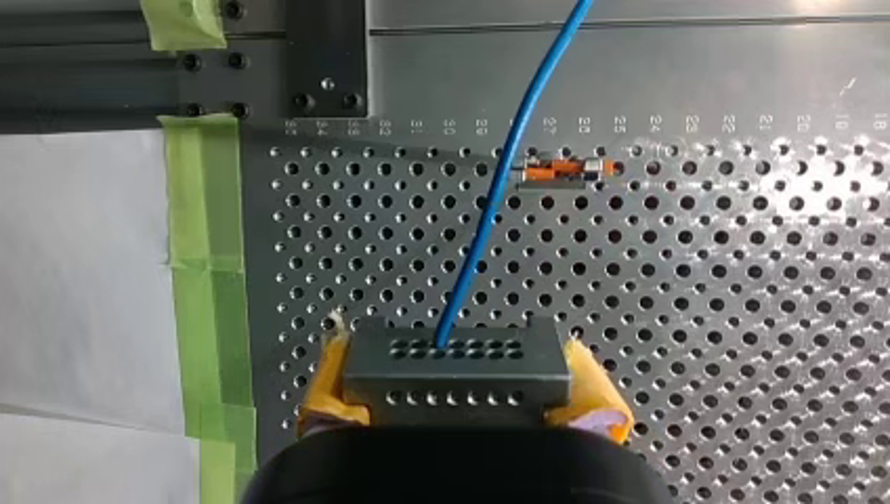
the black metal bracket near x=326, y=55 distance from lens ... 380mm
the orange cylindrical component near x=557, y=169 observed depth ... 221mm
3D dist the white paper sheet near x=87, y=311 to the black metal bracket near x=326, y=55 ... 242mm
